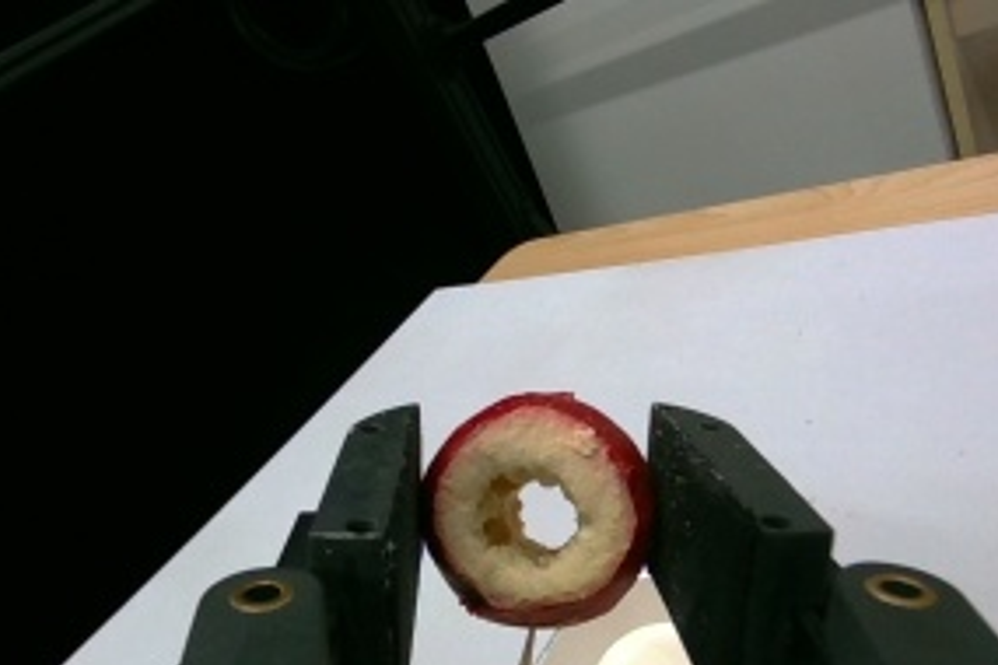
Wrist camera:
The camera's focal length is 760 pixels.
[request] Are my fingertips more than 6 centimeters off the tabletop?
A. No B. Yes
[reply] B. Yes
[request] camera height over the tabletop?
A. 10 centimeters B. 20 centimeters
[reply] B. 20 centimeters
